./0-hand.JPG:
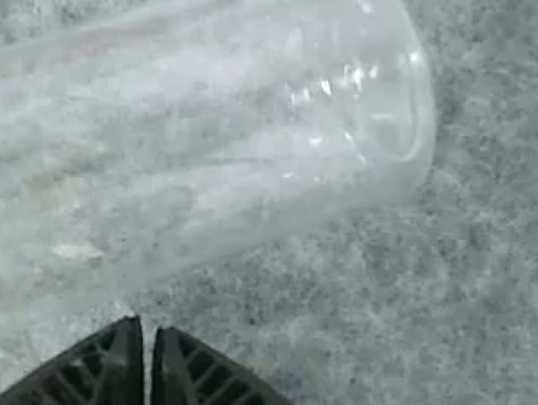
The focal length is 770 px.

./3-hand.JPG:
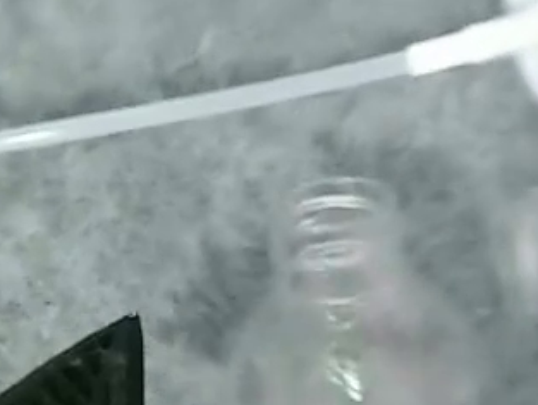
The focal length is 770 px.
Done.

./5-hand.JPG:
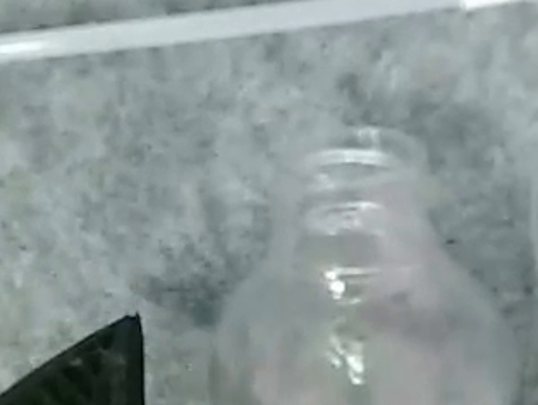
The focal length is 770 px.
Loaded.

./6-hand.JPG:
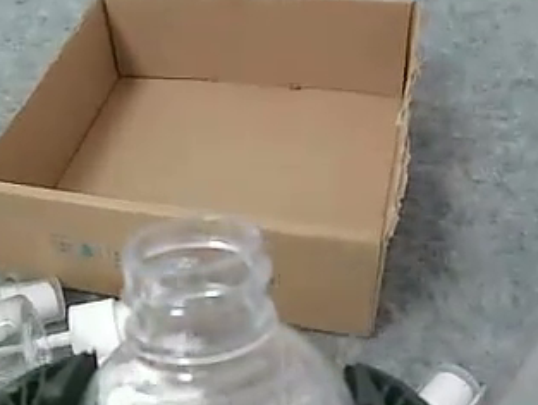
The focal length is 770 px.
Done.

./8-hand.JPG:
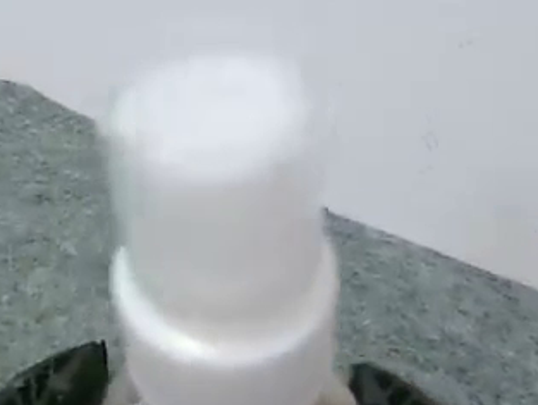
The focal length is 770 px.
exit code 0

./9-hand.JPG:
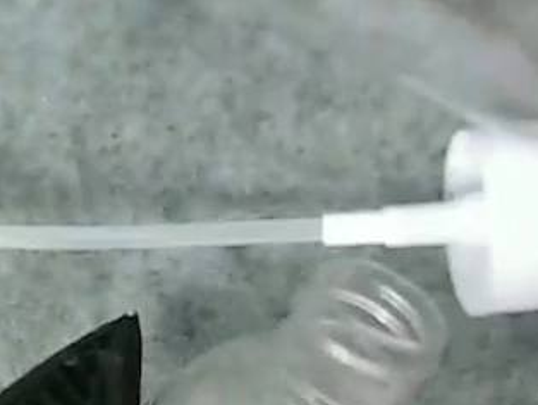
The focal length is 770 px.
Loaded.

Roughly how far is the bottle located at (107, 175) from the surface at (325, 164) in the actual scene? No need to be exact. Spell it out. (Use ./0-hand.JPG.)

four centimetres

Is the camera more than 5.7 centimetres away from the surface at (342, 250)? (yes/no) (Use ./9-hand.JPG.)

yes

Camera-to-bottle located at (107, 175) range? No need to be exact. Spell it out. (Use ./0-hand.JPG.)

thirteen centimetres

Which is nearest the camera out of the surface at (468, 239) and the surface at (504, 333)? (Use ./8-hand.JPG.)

the surface at (504, 333)

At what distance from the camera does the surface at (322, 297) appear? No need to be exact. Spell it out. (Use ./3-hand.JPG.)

fourteen centimetres

